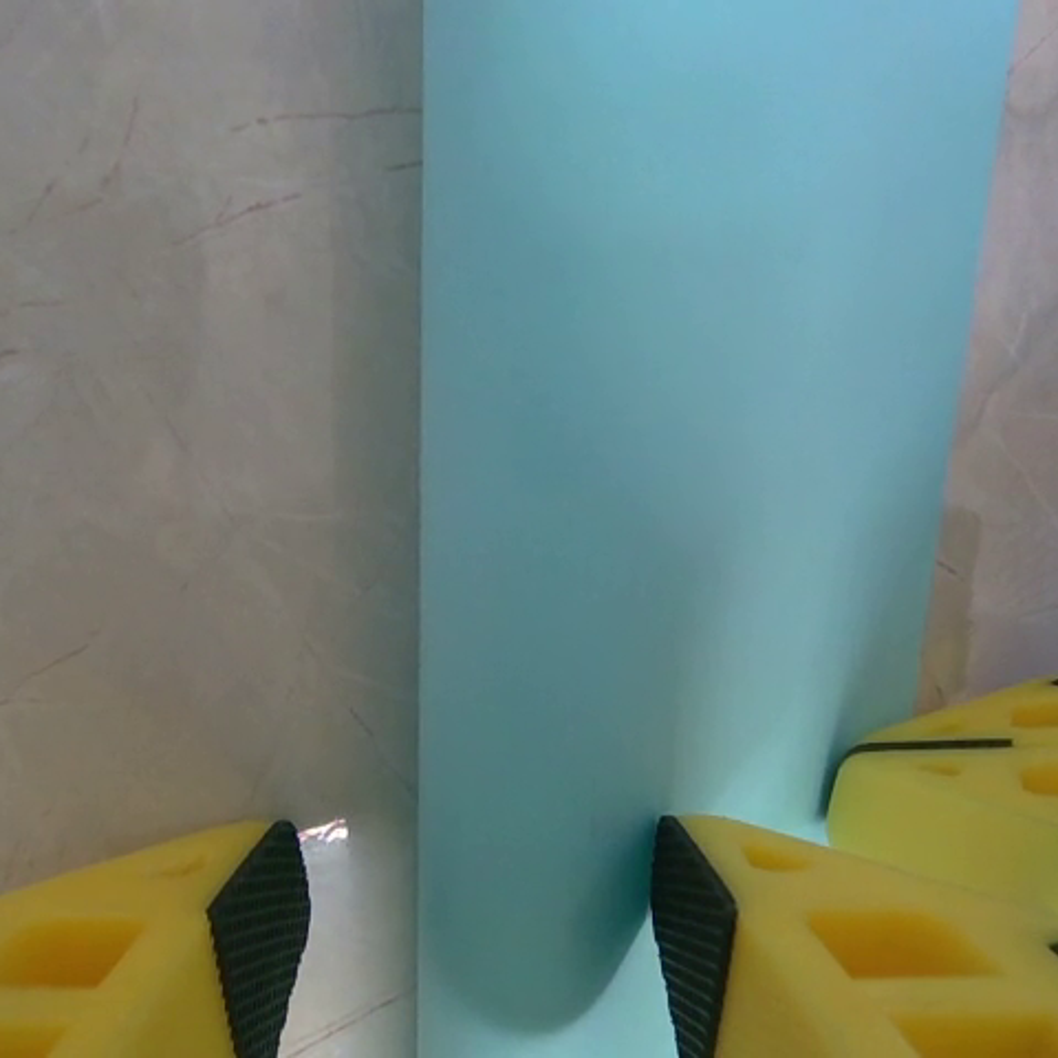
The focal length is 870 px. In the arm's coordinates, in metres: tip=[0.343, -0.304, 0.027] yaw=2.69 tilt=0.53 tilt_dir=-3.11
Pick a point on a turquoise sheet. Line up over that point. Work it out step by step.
Turquoise sheet: pixel (704, 214)
Going straight down, the gripper lands at: (443, 829)
Gap right in the picture ≈ 0.030 m
Gap up in the picture ≈ 0.068 m
Picture right, in the arm's axes = (cos(yaw), sin(yaw)) = (cos(2.69), sin(2.69)) = (-0.900, 0.436)
Picture up, in the arm's axes = (-sin(yaw), cos(yaw)) = (-0.436, -0.900)
Move = gap right × picture right + gap up × picture up = 0.030 × (-0.900, 0.436) + 0.068 × (-0.436, -0.900) = (-0.057, -0.048) m
New position = tip + move = (0.343, -0.304) + (-0.057, -0.048) = (0.286, -0.352) m
Distance to move = √((-0.057)² + (-0.048)²) = 0.075 m
Lined up before moving (within 0.02 m)? 0.075 ≥ 0.02, so no
